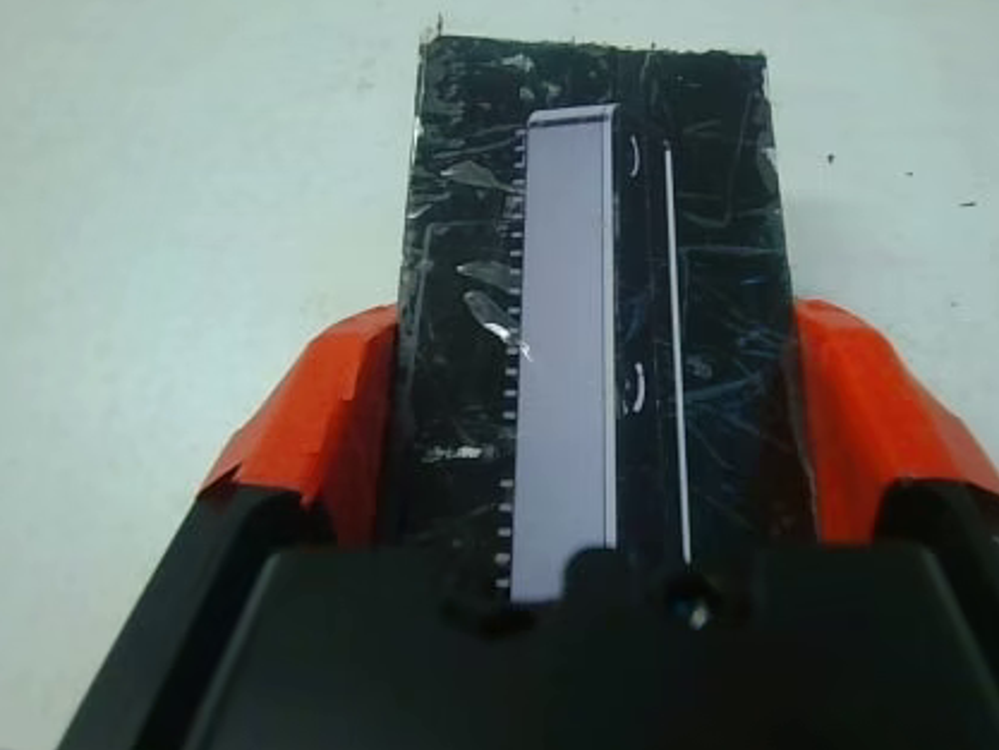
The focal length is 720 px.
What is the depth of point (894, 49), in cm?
19.1
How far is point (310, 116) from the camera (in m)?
0.180
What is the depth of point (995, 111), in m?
0.177
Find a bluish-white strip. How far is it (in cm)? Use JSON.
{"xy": [561, 336], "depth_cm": 10.8}
